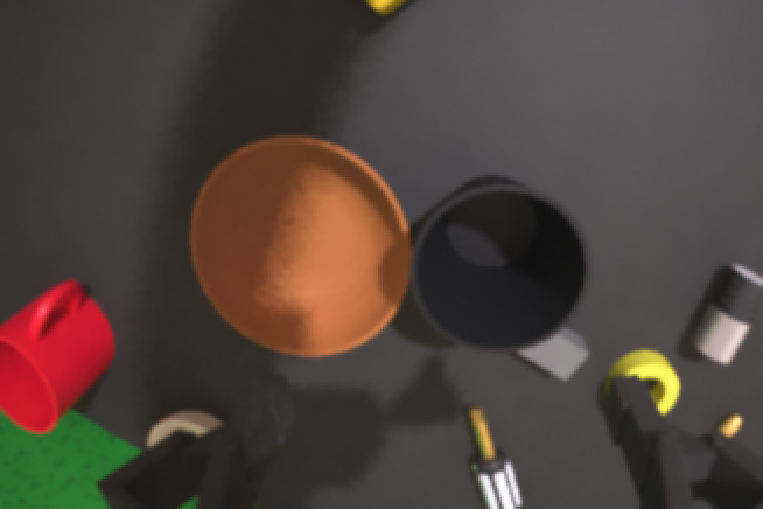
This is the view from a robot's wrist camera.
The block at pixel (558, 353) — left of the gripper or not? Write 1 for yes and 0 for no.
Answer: 0
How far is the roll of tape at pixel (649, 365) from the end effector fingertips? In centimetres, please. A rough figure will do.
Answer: ~23 centimetres
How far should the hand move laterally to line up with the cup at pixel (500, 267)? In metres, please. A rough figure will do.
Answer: right by 0.03 metres
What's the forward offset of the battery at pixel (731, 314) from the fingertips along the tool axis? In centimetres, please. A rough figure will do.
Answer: ~15 centimetres
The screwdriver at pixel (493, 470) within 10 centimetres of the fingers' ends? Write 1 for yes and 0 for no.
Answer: 0
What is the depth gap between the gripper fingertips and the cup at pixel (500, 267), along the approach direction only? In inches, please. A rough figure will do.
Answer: ~7 inches
